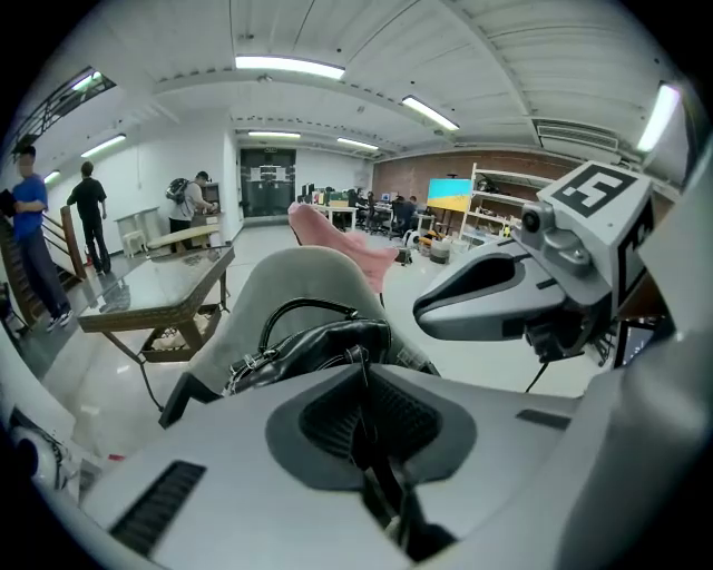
Judging by eye, the point at column 433, row 157 is 3.83 m from the camera.
Comparing the point at column 333, row 134 and the point at column 342, row 263, the more distant object is the point at column 333, row 134.
A string stretched from the point at column 243, row 168 to the point at column 333, row 134 would measure 3.03 m.
Measured point to point, the point at column 342, row 263 and the point at column 261, row 253 are 3.09 m apart.
The point at column 226, row 197 has a depth from the camera of 2.78 m.
The point at column 243, row 168 sits 4.09 m from the camera.
Relative to the camera, the point at column 222, row 163 sits at a depth of 2.29 m.
The distance from the camera to the point at column 261, row 253 is 2.88 m.
